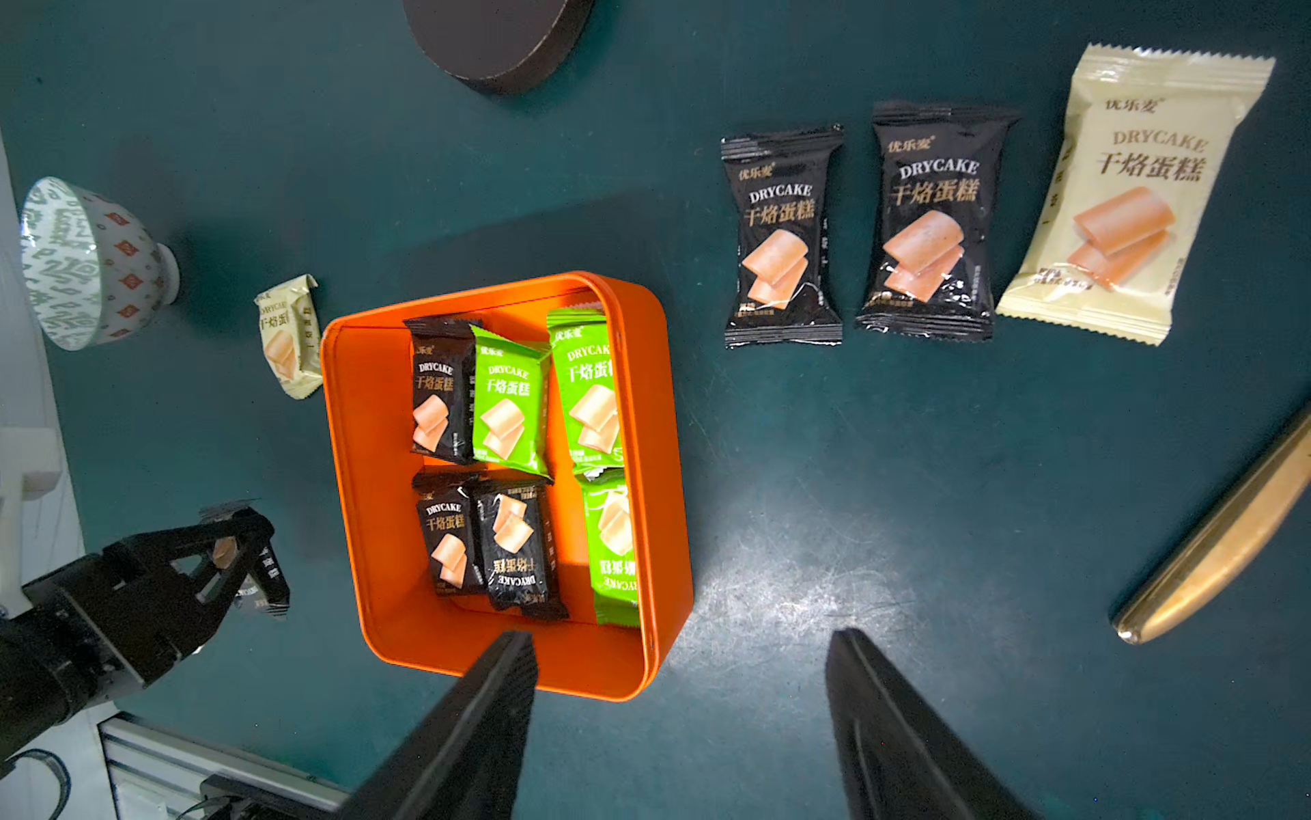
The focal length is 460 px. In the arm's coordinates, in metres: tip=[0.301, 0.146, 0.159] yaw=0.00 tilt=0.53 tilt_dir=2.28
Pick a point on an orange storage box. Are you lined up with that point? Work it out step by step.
Orange storage box: at (430, 633)
Where the gripper would land: (777, 491)
Error right in the image ≈ -0.203 m
Error up in the image ≈ -0.095 m
Image right, in the arm's axes = (cos(yaw), sin(yaw)) = (cos(0.00), sin(0.00)) = (1.000, 0.000)
Image up, in the arm's axes = (-sin(yaw), cos(yaw)) = (0.000, 1.000)
Move = error right * image right + error up * image up = -0.203 * (1.000, 0.000) + (-0.095) * (0.000, 1.000) = (-0.203, -0.095) m
Goal = tip + move = (0.301, 0.146) + (-0.203, -0.095) = (0.098, 0.051) m
Length of the move = sqrt((-0.203)^2 + (-0.095)^2) = 0.224 m
Lined up (within 0.02 m)? 0.224 >= 0.02, so no
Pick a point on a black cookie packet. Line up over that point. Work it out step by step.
Black cookie packet: at (776, 166)
Where the gripper would land: (777, 491)
Error right in the image ≈ -0.002 m
Error up in the image ≈ 0.143 m
Image right, in the arm's axes = (cos(yaw), sin(yaw)) = (cos(0.00), sin(0.00)) = (1.000, 0.000)
Image up, in the arm's axes = (-sin(yaw), cos(yaw)) = (0.000, 1.000)
Move = error right * image right + error up * image up = -0.002 * (1.000, 0.000) + 0.143 * (0.000, 1.000) = (-0.002, 0.143) m
Goal = tip + move = (0.301, 0.146) + (-0.002, 0.143) = (0.299, 0.289) m
Length of the move = sqrt((-0.002)^2 + 0.143^2) = 0.143 m
Lined up to begin with (within 0.02 m)? 0.143 >= 0.02, so no
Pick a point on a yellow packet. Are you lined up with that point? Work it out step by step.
Yellow packet: at (1158, 109)
Where the gripper would land: (777, 491)
Error right in the image ≈ 0.130 m
Error up in the image ≈ 0.145 m
Image right, in the arm's axes = (cos(yaw), sin(yaw)) = (cos(0.00), sin(0.00)) = (1.000, 0.000)
Image up, in the arm's axes = (-sin(yaw), cos(yaw)) = (0.000, 1.000)
Move = error right * image right + error up * image up = 0.130 * (1.000, 0.000) + 0.145 * (0.000, 1.000) = (0.130, 0.145) m
Goal = tip + move = (0.301, 0.146) + (0.130, 0.145) = (0.431, 0.291) m
Length of the move = sqrt(0.130^2 + 0.145^2) = 0.195 m
Lined up (within 0.02 m)? 0.195 >= 0.02, so no
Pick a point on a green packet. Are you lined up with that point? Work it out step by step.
Green packet: at (512, 365)
Where the gripper would land: (777, 491)
Error right in the image ≈ -0.149 m
Error up in the image ≈ 0.059 m
Image right, in the arm's axes = (cos(yaw), sin(yaw)) = (cos(0.00), sin(0.00)) = (1.000, 0.000)
Image up, in the arm's axes = (-sin(yaw), cos(yaw)) = (0.000, 1.000)
Move = error right * image right + error up * image up = -0.149 * (1.000, 0.000) + 0.059 * (0.000, 1.000) = (-0.149, 0.059) m
Goal = tip + move = (0.301, 0.146) + (-0.149, 0.059) = (0.152, 0.205) m
Length of the move = sqrt((-0.149)^2 + 0.059^2) = 0.160 m
Lined up (within 0.02 m)? 0.160 >= 0.02, so no
